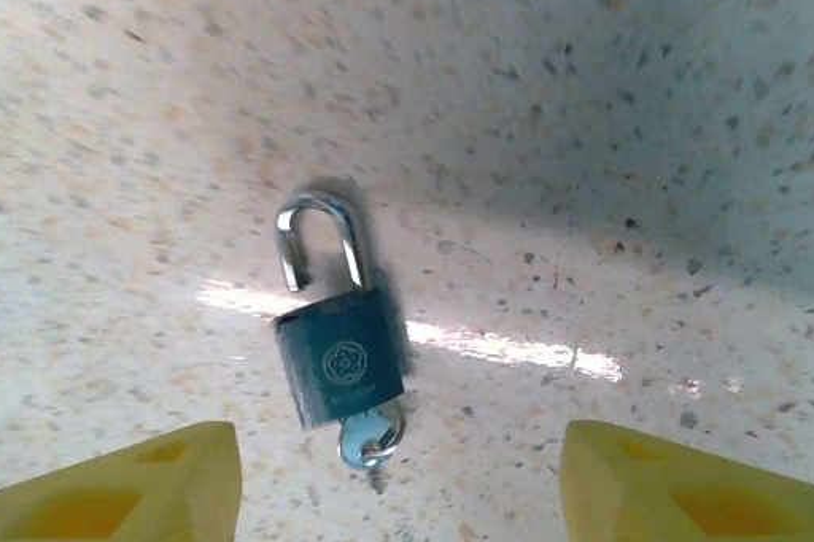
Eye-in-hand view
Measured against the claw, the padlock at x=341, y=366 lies left.
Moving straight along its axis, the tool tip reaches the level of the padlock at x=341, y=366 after 40 millimetres.
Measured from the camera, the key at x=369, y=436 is 145 millimetres away.
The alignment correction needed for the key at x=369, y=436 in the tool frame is 6 millimetres left and 37 millimetres down.
